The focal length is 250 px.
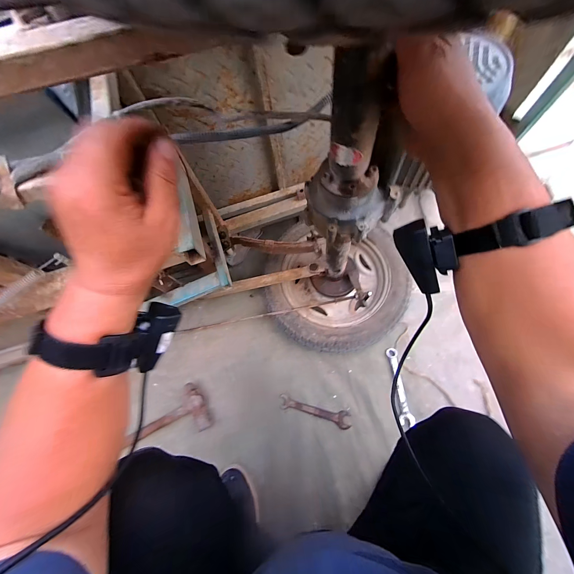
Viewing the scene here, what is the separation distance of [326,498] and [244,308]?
21.83 inches

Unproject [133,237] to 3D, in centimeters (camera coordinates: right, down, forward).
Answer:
(-11.0, -3.5, 17.9)

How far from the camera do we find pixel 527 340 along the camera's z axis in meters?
0.19

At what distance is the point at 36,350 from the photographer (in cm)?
18.9

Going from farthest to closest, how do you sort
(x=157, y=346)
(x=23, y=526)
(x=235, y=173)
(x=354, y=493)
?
1. (x=235, y=173)
2. (x=354, y=493)
3. (x=157, y=346)
4. (x=23, y=526)

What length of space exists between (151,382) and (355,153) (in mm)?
750

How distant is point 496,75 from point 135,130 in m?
0.36

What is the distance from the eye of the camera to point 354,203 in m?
0.37

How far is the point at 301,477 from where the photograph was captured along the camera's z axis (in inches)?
24.48

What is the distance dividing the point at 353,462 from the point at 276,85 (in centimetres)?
89.1

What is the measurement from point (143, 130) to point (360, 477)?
76.3 centimetres

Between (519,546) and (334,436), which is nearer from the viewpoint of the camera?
(519,546)

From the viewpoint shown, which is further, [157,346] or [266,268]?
[266,268]

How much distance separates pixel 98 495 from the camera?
0.676ft

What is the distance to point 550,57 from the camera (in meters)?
0.51

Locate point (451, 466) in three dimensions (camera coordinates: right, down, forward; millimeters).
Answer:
(222, 241, 339)

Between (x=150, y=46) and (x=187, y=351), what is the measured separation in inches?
27.45

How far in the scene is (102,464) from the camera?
20.8cm

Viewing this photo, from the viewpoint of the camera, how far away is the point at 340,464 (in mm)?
625

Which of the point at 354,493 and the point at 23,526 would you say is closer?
the point at 23,526

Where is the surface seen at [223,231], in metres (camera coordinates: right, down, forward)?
(-0.184, -0.162, 0.728)

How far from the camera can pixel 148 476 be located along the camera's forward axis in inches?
12.95

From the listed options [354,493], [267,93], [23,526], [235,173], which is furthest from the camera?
[235,173]
